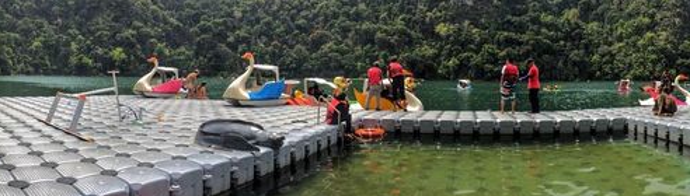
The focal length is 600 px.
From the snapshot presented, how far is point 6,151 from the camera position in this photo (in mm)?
7943

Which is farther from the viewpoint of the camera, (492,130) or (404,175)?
(492,130)

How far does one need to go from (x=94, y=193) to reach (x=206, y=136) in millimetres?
3825

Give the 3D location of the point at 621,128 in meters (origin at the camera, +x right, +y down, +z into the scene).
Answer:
(7.85, 0.84, 17.68)

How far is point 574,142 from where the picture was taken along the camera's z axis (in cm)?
1625

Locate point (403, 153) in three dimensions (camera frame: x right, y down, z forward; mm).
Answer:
(1301, 1252, 13920)

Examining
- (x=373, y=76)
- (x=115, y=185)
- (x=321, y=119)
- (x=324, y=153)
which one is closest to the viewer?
(x=115, y=185)

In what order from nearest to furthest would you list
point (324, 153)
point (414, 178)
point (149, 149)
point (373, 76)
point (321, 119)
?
point (149, 149) → point (414, 178) → point (324, 153) → point (321, 119) → point (373, 76)

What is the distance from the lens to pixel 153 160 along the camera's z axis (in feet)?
26.2

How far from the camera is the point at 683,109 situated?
20.3 m

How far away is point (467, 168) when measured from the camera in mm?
11908

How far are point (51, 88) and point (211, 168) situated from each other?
47.2m

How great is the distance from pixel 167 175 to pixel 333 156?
655 centimetres

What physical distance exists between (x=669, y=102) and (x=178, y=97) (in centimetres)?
1878

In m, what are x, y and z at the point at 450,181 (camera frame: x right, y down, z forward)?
(1.80, 1.42, 10.55)

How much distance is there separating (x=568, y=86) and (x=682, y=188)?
69030mm

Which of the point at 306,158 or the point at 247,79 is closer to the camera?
the point at 306,158

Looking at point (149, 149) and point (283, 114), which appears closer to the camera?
point (149, 149)

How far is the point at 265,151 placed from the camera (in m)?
9.72

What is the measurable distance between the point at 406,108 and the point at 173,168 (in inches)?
536

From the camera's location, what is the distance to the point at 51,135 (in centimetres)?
1001

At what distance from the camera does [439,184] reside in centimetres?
1023

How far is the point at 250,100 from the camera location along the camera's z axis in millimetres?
20337
